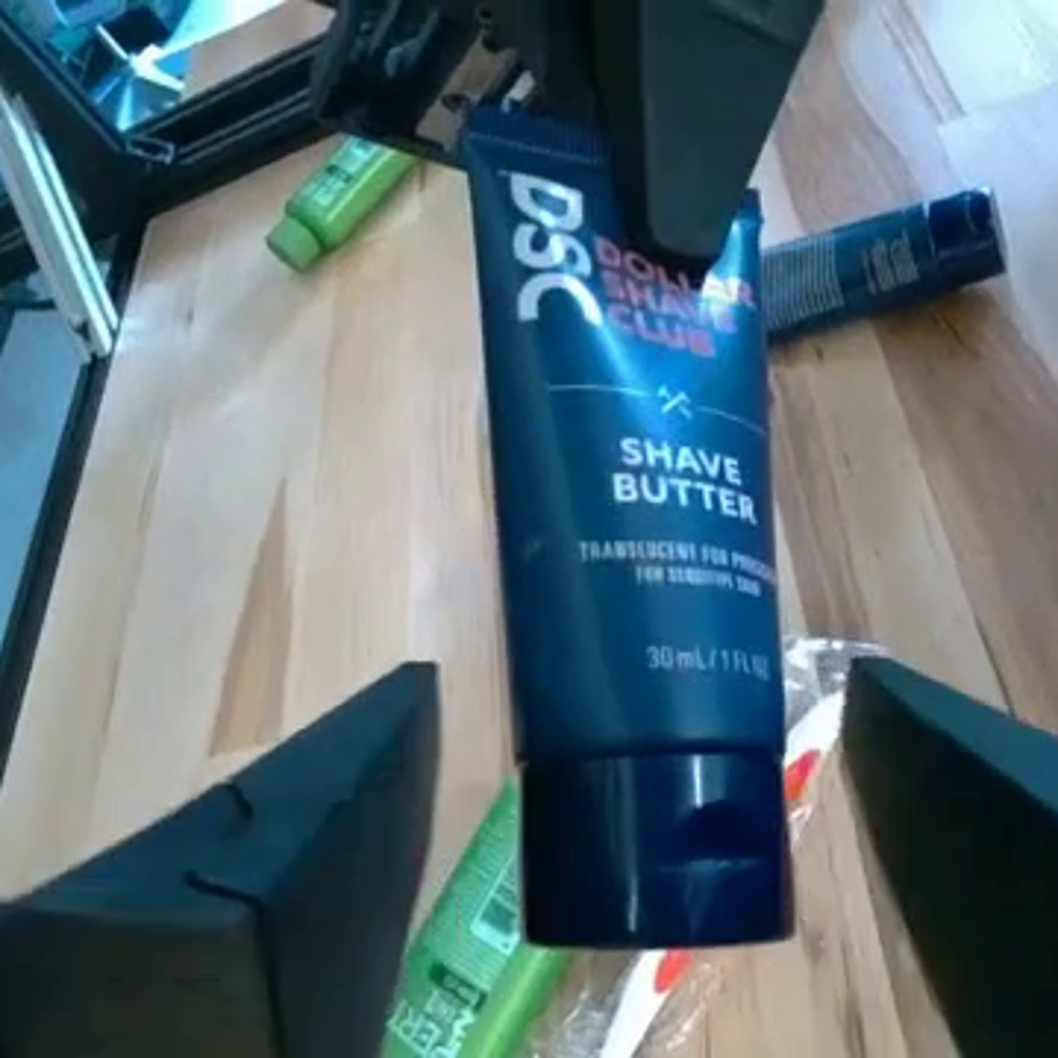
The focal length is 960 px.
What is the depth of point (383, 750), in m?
0.08
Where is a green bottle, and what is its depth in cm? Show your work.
Pixel: (480, 980)
Endpoints: (434, 912), (559, 982)
Span in pixels = √((559 − 434)² + (982 − 912)²) = 143 px
True span ≈ 3.6 cm
Depth = focal length × true span ÷ span in pixels = 960 × 3.6 ÷ 143 = 24.2 cm
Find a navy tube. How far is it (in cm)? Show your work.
Pixel: (624, 342)
Endpoints: (612, 200), (652, 948)
Span in pixels = √((652 − 612)² + (948 − 200)²) = 749 px
True span ≈ 9.1 cm
Depth = focal length × true span ÷ span in pixels = 960 × 9.1 ÷ 749 = 11.7 cm
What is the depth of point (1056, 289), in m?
0.30
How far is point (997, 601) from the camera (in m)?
0.26
